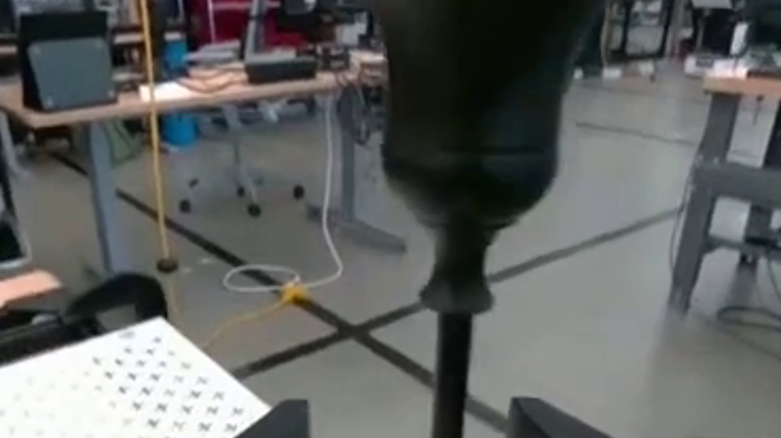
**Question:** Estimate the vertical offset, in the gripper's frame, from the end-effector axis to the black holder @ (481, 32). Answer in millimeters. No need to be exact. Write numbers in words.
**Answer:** fifty-eight millimetres up

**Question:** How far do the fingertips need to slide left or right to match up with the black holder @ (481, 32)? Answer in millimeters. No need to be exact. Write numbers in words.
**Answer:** six millimetres to the right

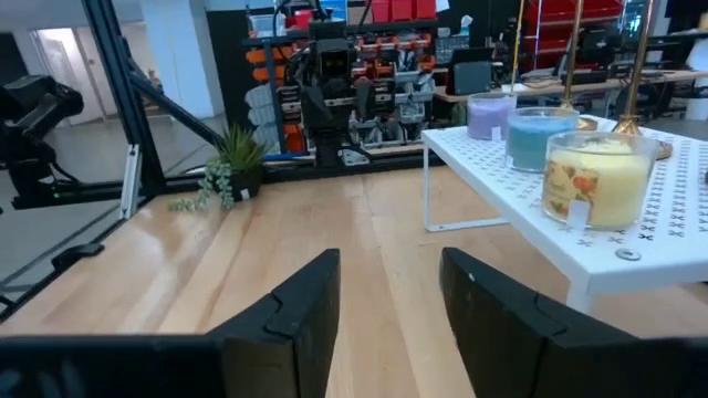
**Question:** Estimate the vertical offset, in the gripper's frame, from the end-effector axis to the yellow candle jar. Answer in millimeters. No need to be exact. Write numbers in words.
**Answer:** eleven millimetres up

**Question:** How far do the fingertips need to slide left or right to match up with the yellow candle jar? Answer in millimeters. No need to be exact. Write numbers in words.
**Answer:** one hundred fourteen millimetres to the right

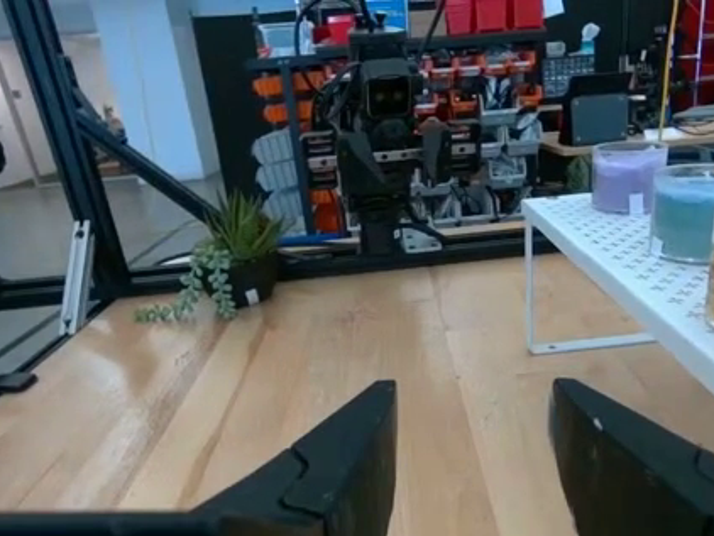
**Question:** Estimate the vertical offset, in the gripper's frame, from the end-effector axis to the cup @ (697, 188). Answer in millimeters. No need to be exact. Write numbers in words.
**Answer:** sixteen millimetres up

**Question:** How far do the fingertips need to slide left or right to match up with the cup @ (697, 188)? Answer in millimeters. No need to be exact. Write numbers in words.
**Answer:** one hundred twenty-eight millimetres to the right

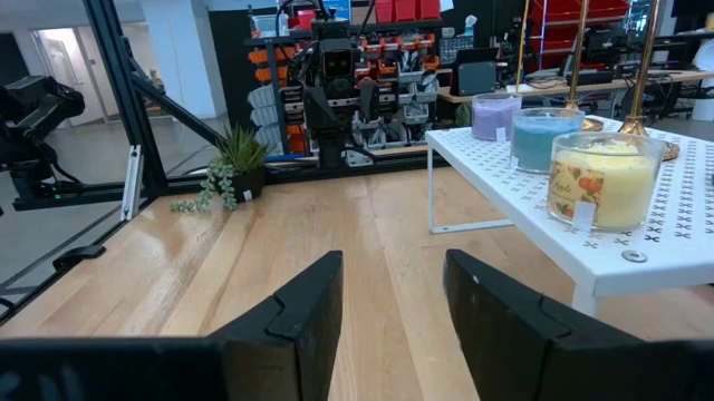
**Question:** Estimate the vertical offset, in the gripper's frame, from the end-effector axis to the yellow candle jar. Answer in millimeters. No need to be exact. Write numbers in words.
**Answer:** eleven millimetres up

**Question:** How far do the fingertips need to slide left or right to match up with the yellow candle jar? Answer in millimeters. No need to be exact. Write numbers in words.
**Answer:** one hundred fifteen millimetres to the right

